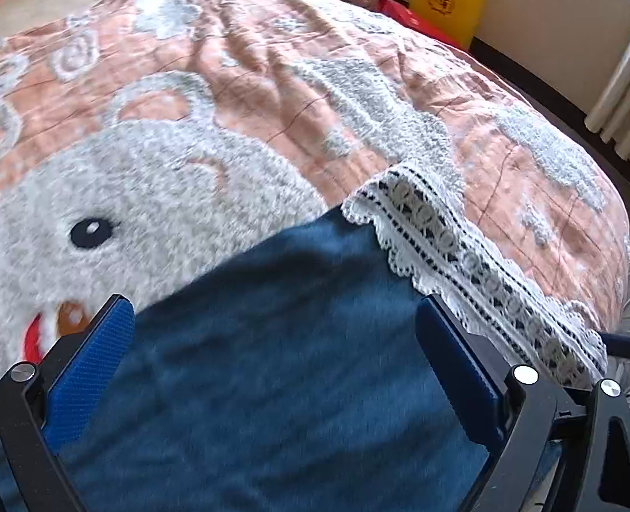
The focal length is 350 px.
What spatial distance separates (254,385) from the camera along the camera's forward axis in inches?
5.88

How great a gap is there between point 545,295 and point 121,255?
27.1 cm

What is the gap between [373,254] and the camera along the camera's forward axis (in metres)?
0.18

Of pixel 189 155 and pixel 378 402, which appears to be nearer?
pixel 378 402

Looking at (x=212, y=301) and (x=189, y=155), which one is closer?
(x=212, y=301)

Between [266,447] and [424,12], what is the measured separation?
1531mm

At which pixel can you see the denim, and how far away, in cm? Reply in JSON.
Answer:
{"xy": [273, 412], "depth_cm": 14.6}

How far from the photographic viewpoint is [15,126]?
21.6cm

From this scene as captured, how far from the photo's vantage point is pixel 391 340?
16.6cm

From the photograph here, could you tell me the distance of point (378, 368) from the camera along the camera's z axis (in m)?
0.16

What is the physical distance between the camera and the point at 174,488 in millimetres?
123

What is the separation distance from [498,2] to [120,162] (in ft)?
4.96

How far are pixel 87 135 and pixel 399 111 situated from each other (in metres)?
0.25

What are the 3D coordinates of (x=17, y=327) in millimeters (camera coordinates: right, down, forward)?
(-167, 50, 148)

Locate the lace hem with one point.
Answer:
[462,262]

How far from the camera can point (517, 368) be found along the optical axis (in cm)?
7.6

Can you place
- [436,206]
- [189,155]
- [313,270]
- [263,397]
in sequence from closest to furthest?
[263,397], [313,270], [436,206], [189,155]

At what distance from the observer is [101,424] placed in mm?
126

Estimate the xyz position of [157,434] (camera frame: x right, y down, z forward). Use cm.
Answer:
(-6.6, 8.2, 13.2)
